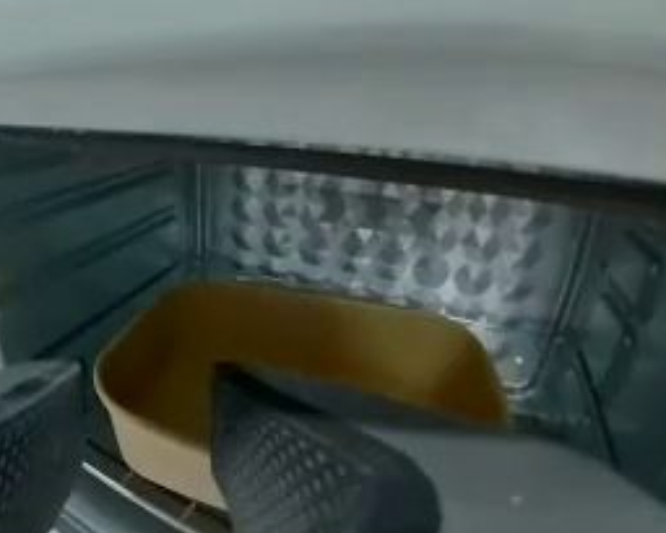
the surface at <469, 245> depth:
29.4 centimeters
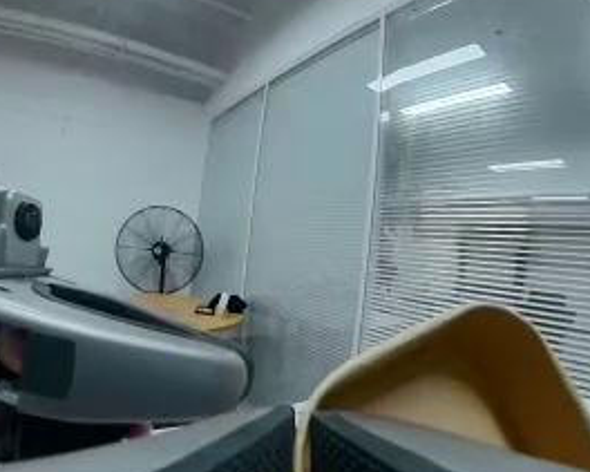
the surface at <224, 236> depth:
263.1 centimeters
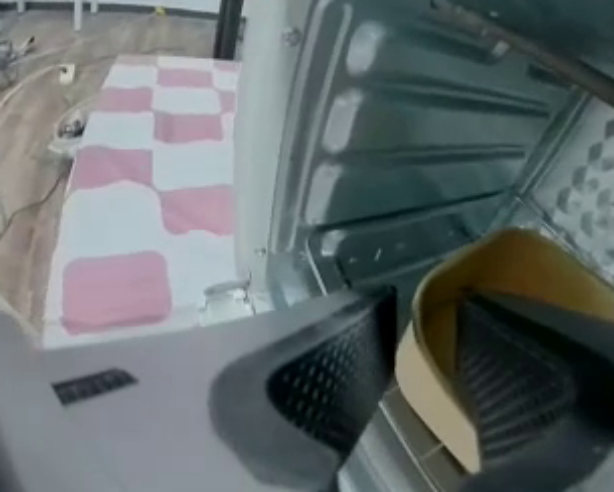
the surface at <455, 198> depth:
20.9 centimeters
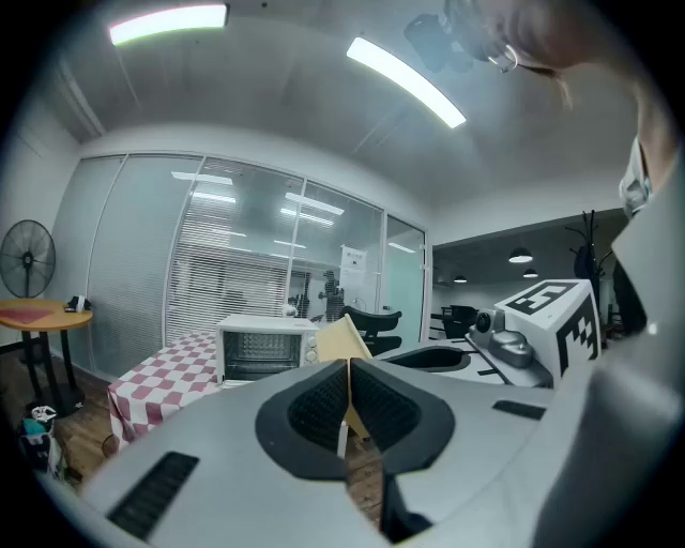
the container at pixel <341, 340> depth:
16.6 centimeters
